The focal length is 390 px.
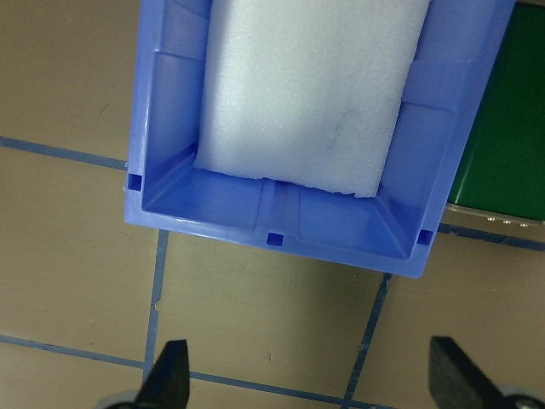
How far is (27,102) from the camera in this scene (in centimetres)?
36.4

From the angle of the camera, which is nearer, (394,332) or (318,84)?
(318,84)

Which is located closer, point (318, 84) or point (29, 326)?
point (318, 84)

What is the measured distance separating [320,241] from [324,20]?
6.86 inches

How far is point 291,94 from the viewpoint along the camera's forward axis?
0.324 m

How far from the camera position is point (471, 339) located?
430 mm

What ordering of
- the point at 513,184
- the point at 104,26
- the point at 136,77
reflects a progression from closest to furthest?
the point at 136,77 < the point at 513,184 < the point at 104,26

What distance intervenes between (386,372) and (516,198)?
0.248m

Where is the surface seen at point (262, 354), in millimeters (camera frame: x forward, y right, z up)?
(443, -14, -167)

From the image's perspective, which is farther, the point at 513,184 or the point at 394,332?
the point at 394,332

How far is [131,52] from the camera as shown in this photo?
34.8cm

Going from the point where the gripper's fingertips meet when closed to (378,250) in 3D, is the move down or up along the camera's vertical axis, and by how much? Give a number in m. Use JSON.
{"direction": "up", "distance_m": 0.028}

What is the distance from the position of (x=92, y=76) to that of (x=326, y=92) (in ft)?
0.690

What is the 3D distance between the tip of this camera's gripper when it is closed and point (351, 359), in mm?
312

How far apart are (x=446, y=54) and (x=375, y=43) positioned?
0.070 m

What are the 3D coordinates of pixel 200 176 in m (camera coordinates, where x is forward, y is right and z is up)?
(0.332, -0.063, 0.025)

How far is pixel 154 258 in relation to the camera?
0.410 meters

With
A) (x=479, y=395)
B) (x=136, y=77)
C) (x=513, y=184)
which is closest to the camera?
(x=479, y=395)

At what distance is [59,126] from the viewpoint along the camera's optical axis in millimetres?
370

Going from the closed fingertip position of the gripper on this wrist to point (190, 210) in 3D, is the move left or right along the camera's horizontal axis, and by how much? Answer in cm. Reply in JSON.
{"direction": "left", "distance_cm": 6.9}

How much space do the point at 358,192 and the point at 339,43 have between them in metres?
0.124

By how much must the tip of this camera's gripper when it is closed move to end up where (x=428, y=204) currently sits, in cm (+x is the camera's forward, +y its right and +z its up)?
(8.1, 8.2, 5.8)

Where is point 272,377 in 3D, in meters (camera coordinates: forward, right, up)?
(0.452, -0.002, -0.197)

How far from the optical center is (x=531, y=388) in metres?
0.458

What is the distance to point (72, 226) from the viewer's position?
1.317 ft

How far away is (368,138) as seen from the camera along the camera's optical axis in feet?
1.095

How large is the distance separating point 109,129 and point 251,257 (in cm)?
18.5
